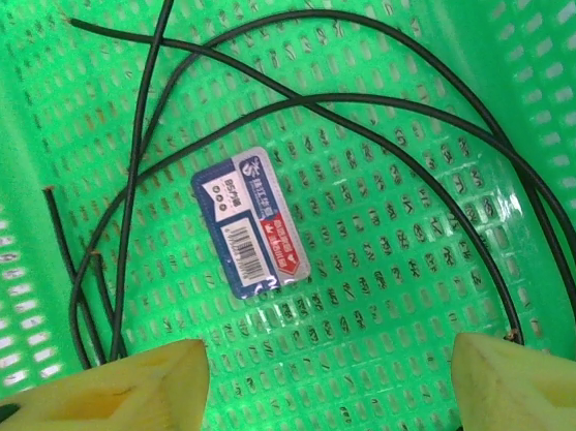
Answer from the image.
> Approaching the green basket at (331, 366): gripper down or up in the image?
down
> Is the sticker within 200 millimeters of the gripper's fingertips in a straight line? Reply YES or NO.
YES
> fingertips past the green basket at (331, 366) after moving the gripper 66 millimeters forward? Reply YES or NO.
YES
